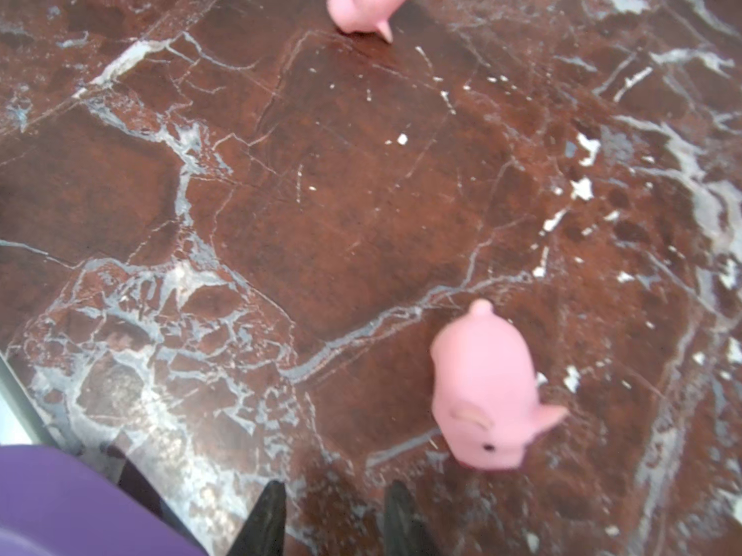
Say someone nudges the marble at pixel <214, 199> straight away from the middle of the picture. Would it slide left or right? left
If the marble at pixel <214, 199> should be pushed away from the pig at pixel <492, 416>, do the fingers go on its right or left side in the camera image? right
